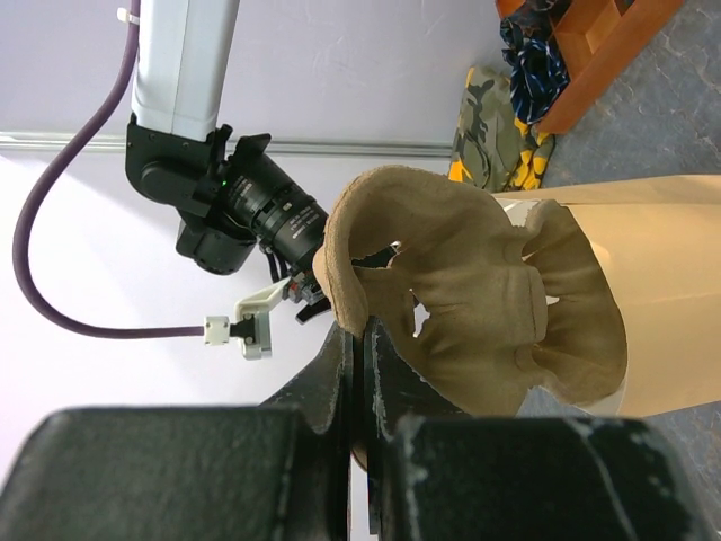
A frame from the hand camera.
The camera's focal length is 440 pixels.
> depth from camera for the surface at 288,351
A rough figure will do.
Its depth is about 81 cm.
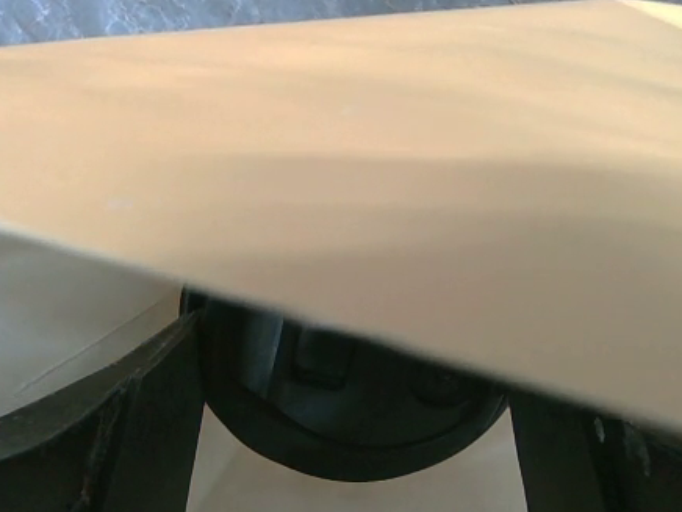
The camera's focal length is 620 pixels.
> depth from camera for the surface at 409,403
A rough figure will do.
Its depth is about 14 cm.
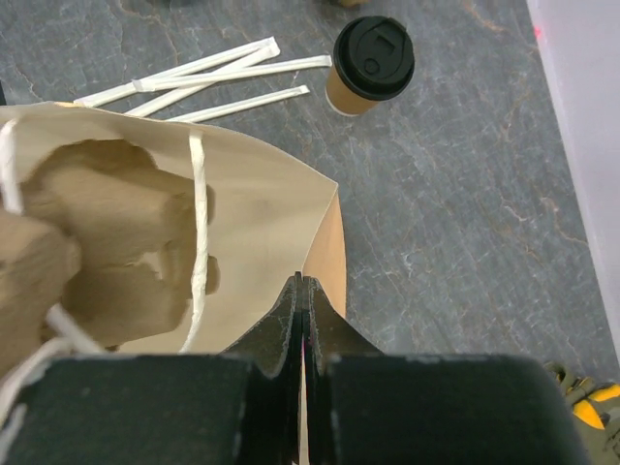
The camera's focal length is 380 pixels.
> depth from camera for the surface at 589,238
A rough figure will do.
Its depth is about 56 cm.
